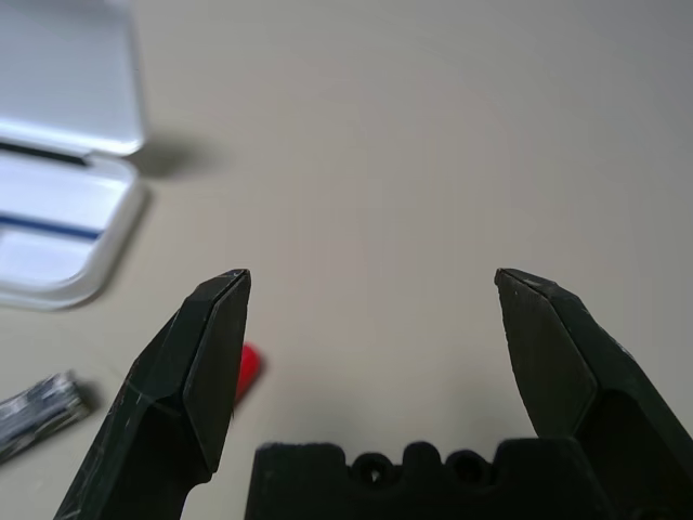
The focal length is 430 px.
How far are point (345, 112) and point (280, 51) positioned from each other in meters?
0.10

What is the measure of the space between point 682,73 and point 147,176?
0.58 m

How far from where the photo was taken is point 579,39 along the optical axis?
49.1 cm

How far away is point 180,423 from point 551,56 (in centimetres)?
51.1

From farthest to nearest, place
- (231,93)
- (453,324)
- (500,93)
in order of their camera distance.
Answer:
(500,93), (231,93), (453,324)

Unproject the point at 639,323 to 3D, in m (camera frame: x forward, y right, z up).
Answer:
(0.243, 0.172, -0.036)

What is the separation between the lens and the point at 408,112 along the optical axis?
1.101ft

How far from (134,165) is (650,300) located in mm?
321

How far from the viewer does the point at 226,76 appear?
1.066ft

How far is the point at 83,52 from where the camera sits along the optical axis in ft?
0.66

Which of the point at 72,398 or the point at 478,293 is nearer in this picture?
the point at 72,398

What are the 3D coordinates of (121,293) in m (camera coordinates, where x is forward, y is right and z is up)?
(0.203, -0.104, -0.016)

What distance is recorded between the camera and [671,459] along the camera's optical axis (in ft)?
0.21

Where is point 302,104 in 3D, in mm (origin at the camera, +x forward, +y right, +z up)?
(318, -28, 116)

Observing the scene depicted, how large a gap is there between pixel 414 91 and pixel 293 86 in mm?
101

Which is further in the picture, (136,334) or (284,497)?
(136,334)

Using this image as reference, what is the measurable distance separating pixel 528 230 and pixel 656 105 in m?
0.28

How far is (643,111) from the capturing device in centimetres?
40.6

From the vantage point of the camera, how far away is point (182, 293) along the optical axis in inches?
8.20

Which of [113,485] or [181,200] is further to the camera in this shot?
[181,200]

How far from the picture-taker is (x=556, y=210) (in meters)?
0.29

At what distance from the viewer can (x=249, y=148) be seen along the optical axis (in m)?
0.28

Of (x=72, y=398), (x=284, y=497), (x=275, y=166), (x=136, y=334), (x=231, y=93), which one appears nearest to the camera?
(x=284, y=497)
